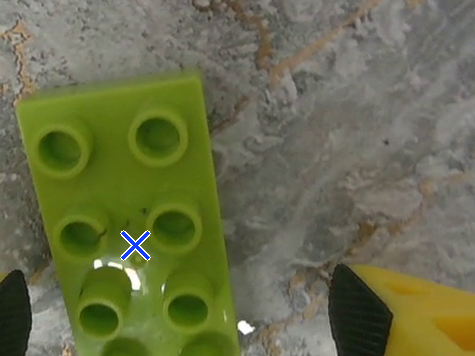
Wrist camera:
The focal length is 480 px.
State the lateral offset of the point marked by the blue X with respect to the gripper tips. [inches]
0.3 inches to the left
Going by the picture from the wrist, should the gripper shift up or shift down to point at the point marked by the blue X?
up
